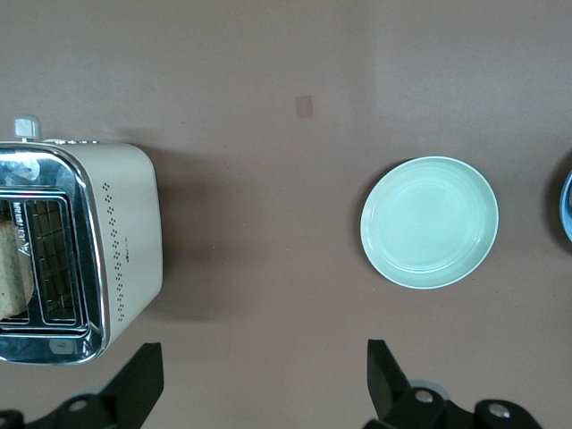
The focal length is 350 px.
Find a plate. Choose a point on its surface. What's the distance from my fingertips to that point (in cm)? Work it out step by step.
Where the fingertips would meet: at (267, 349), depth ≈ 16.4 cm
Plate: at (430, 216), depth ≈ 51.2 cm
Ahead = object depth − fingertip depth = 51.2 − 16.4 = 34.8 cm
Right of the fingertips ≈ 22.0 cm
Down from the fingertips ≈ -6.5 cm
Distance = √(ahead² + right² + down²) = √(34.8² + 22.0² + (-6.5)²) = 41.7 cm
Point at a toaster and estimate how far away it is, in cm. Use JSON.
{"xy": [82, 255], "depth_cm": 35.8}
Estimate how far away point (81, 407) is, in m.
0.102
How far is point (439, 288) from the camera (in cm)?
54.5
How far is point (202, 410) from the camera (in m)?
0.610
